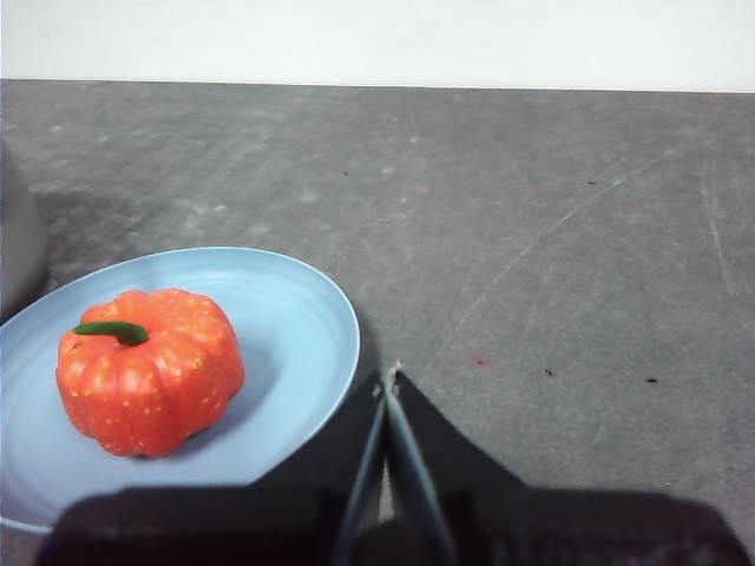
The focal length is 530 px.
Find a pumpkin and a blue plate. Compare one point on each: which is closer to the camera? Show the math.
Pumpkin: at (150, 372), depth ≈ 22.4 cm
Blue plate: at (291, 318), depth ≈ 32.5 cm
Compare the depths: 22.4 < 32.5
Closer: pumpkin
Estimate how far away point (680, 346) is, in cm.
30.4
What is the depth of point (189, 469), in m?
0.245
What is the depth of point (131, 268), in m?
0.342
